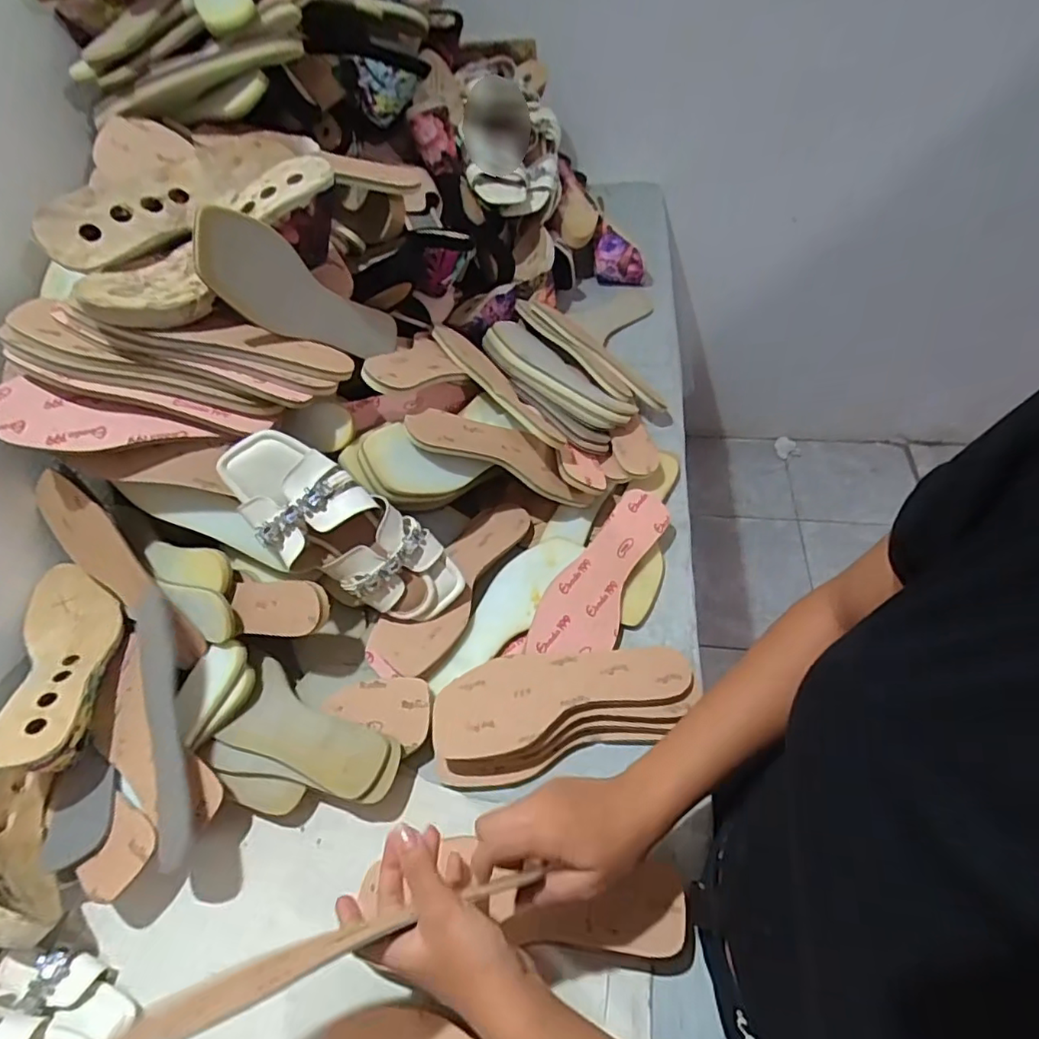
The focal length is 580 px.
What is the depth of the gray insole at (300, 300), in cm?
55.9
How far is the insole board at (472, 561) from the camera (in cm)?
63.6
